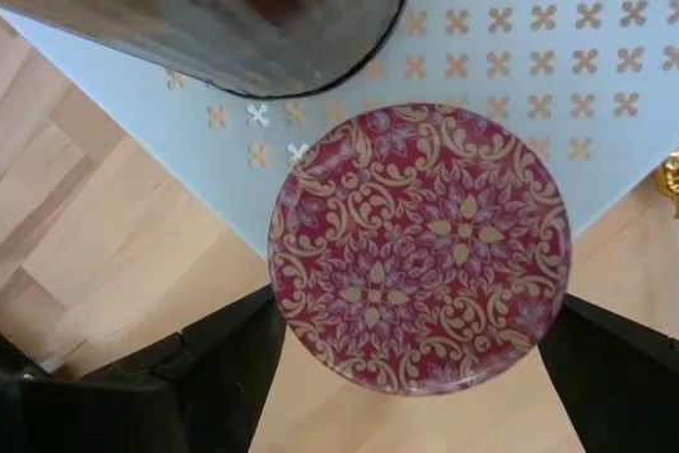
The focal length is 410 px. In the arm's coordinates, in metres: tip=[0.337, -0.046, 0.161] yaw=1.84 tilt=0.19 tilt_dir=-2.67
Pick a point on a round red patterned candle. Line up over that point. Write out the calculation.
Round red patterned candle: at (419, 249)
Going straight down, the gripper lands at: (407, 301)
Error right in the picture ~ 0.001 m
Error up in the picture ~ 0.019 m
Picture right, in the arm's axes = (cos(yaw), sin(yaw)) = (cos(1.84), sin(1.84)) = (-0.266, 0.964)
Picture up, in the arm's axes = (-sin(yaw), cos(yaw)) = (-0.964, -0.266)
Move = error right * picture right + error up * picture up = 0.001 * (-0.266, 0.964) + 0.019 * (-0.964, -0.266) = (-0.019, -0.004) m
Goal = tip + move = (0.337, -0.046) + (-0.019, -0.004) = (0.318, -0.050) m
Length of the move = sqrt((-0.019)**2 + (-0.004)**2) = 0.019 m
Lined up to begin with (within 0.02 m)? 0.019 < 0.02, so yes
